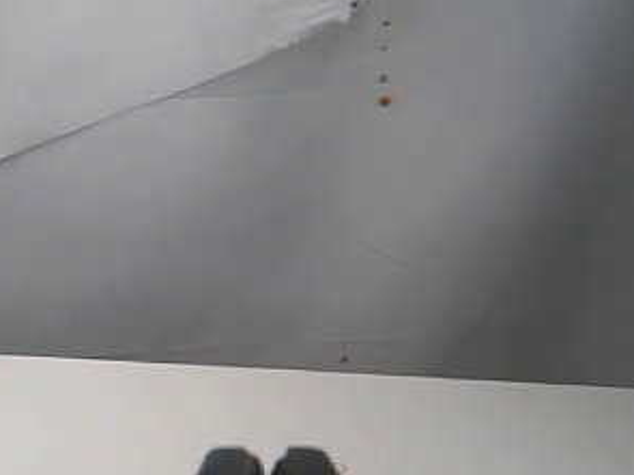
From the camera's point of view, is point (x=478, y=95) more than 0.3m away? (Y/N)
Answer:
Y
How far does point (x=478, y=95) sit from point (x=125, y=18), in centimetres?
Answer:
Around 24.4cm.
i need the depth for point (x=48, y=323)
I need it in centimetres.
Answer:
About 76.7cm from the camera.
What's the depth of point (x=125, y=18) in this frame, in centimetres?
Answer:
Close to 70.7cm.
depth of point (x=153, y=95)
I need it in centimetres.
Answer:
It's roughly 72.3cm from the lens.
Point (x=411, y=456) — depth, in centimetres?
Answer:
It's roughly 58.6cm from the lens.
